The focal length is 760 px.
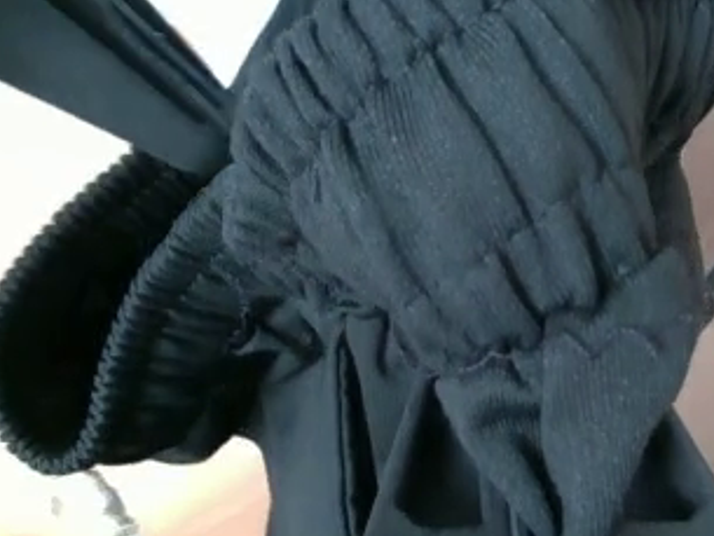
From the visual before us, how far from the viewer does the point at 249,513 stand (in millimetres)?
1197

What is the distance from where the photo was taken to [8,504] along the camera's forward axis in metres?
1.149

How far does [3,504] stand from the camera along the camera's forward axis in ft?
3.767

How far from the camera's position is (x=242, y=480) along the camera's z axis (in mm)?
1223

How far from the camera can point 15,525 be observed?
1.133 meters
